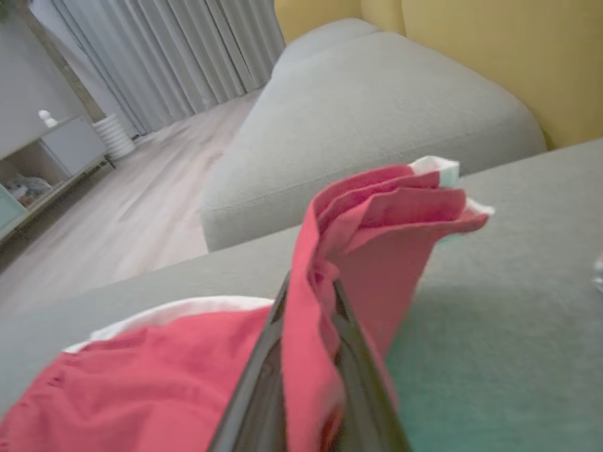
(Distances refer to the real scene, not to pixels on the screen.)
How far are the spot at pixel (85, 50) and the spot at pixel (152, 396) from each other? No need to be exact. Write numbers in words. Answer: four thousand seventy-nine millimetres
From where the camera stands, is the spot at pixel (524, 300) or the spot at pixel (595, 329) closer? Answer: the spot at pixel (595, 329)
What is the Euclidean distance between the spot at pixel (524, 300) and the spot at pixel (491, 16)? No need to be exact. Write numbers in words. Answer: five hundred ninety-six millimetres
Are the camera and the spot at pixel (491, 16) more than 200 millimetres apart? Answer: yes
